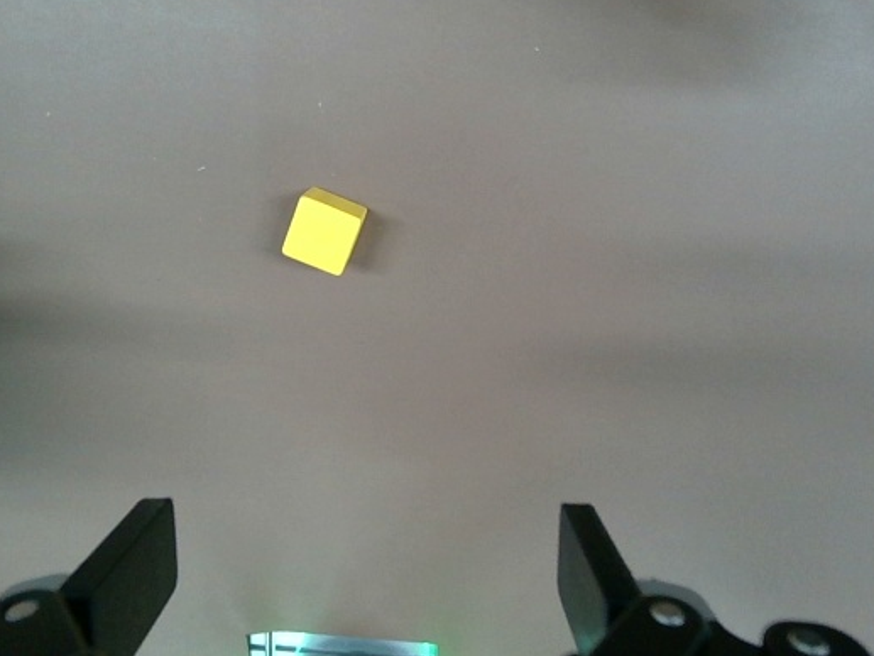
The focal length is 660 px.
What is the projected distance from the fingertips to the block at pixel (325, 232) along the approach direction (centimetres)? Approximately 34.8 centimetres.
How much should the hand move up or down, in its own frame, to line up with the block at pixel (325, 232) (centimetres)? Up 5.8 centimetres.
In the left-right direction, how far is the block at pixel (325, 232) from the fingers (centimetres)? Left 5.6 centimetres.
